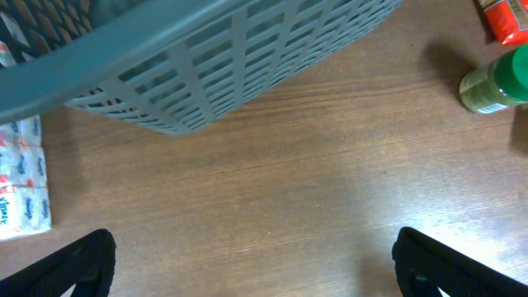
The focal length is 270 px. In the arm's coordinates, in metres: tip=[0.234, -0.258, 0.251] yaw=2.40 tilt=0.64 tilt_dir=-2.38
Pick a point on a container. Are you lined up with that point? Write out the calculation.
Container: at (493, 86)
Going straight down, the gripper lands at: (252, 210)
Offset right in the image: about 0.300 m
Offset up in the image: about 0.158 m
Image right, in the arm's axes = (cos(yaw), sin(yaw)) = (cos(2.40), sin(2.40)) = (-0.737, 0.675)
Image up, in the arm's axes = (-sin(yaw), cos(yaw)) = (-0.675, -0.737)
Move = offset right * image right + offset up * image up = 0.300 * (-0.737, 0.675) + 0.158 * (-0.675, -0.737) = (-0.328, 0.086) m
New position = tip + move = (0.234, -0.258) + (-0.328, 0.086) = (-0.094, -0.172) m
Length of the move = sqrt((-0.328)^2 + 0.086^2) = 0.339 m
Lined up (within 0.02 m)? 0.339 >= 0.02, so no
